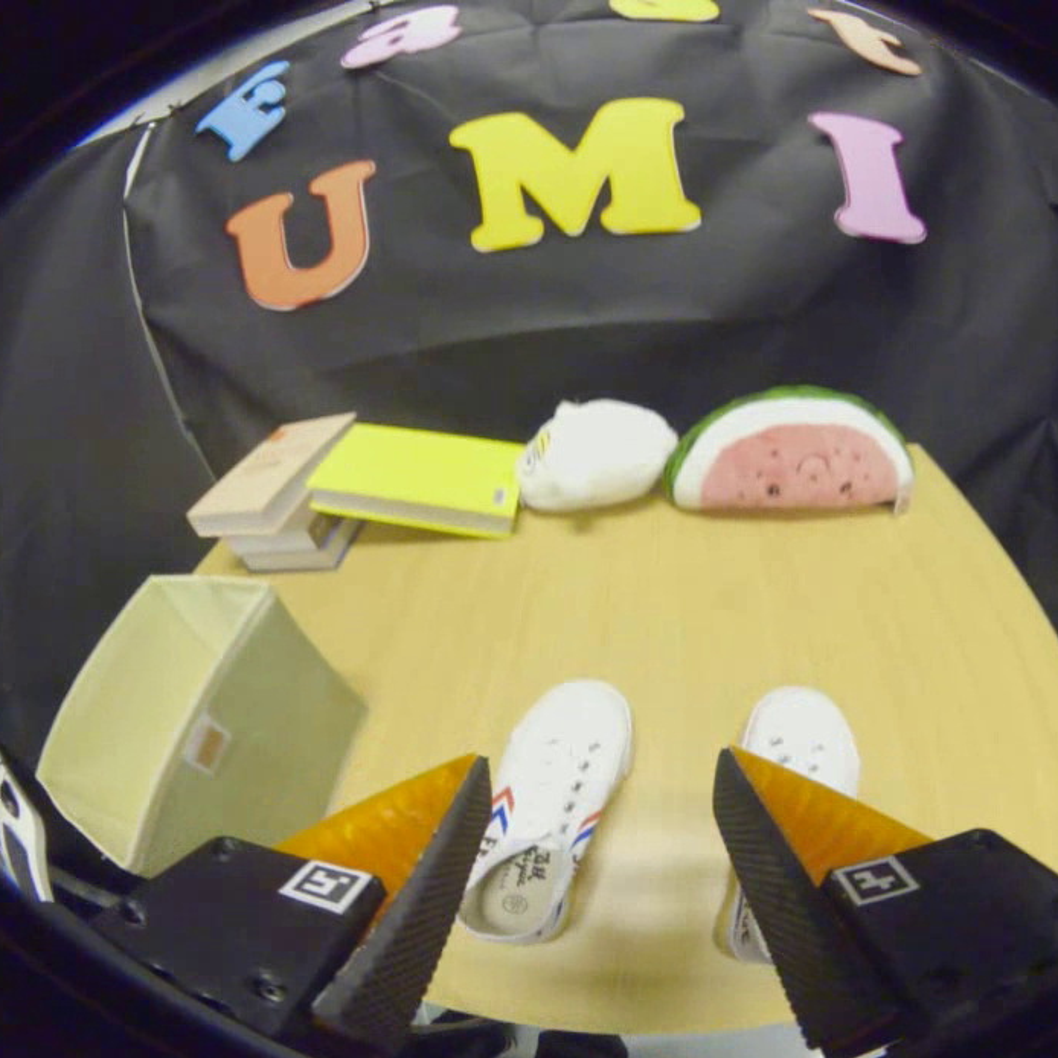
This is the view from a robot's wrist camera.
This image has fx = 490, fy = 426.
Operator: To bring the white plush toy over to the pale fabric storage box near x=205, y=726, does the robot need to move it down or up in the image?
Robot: down
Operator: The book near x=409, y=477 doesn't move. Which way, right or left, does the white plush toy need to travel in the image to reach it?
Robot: left
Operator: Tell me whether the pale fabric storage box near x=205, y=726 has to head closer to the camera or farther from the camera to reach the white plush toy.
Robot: farther
